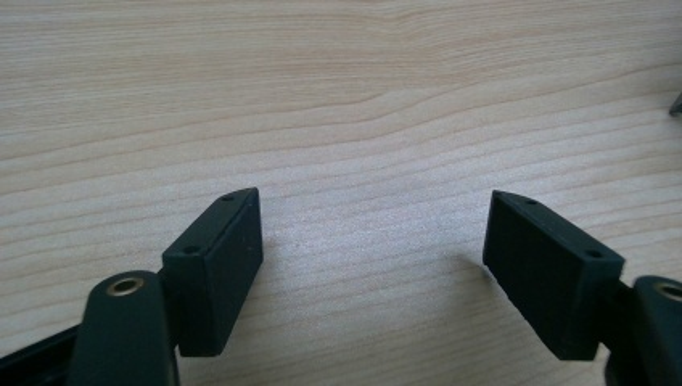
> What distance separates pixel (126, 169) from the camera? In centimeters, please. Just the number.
12.1
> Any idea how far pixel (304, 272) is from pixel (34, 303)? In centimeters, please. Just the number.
7.7
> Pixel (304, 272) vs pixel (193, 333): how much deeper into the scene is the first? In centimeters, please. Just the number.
4.0
